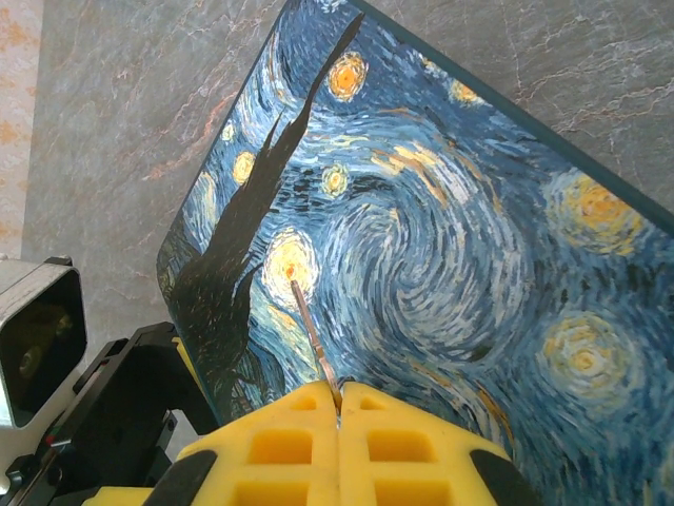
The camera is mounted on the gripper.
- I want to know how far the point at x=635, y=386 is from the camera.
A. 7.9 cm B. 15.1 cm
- A. 7.9 cm
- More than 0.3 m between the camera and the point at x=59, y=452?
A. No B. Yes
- A. No
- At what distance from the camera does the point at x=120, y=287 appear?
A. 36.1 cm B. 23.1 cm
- A. 36.1 cm
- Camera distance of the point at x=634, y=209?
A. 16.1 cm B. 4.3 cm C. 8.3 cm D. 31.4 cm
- C. 8.3 cm
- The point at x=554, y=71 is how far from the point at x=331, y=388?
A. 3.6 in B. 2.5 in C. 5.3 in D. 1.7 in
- C. 5.3 in
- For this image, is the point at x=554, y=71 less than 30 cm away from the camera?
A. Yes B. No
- A. Yes
